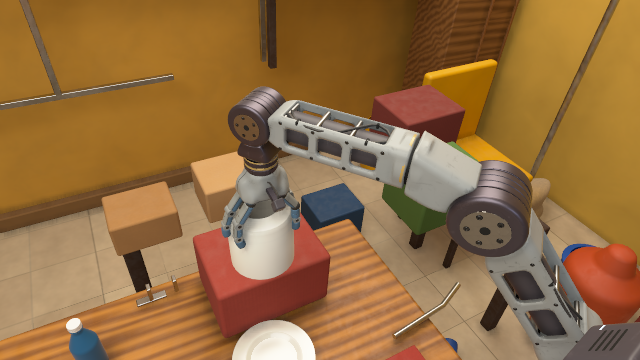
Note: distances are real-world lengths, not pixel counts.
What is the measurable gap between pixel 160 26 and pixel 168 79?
0.968 ft

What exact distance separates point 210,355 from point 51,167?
1869 millimetres

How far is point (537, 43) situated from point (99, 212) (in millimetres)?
2959

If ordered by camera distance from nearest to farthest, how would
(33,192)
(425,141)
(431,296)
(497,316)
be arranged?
(425,141) → (497,316) → (431,296) → (33,192)

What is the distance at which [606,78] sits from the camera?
2.466 meters

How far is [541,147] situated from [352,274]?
6.188ft

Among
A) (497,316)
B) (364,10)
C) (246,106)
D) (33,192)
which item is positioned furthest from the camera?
(364,10)

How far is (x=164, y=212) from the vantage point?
145.5 centimetres

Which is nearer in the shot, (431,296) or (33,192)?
(431,296)

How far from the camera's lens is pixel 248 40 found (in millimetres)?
2615

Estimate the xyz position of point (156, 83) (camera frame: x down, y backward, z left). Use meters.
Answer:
(-0.554, -2.503, 0.939)

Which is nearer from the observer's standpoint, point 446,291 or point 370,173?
point 370,173

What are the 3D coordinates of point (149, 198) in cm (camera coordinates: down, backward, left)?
(6.4, -150.3, 58.8)

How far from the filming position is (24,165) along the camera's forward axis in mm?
2422

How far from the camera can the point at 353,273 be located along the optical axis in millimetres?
1461

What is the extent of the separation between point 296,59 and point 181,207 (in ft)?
3.968

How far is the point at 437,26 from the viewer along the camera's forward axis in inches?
107.20

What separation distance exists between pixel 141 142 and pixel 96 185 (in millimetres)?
393

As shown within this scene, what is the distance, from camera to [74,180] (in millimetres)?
2615

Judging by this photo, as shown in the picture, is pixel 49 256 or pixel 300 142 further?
pixel 49 256

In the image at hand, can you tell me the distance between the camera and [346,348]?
1253mm

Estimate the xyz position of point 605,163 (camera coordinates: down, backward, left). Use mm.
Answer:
(-98, -2602, -1704)

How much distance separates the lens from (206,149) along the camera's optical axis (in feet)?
9.623
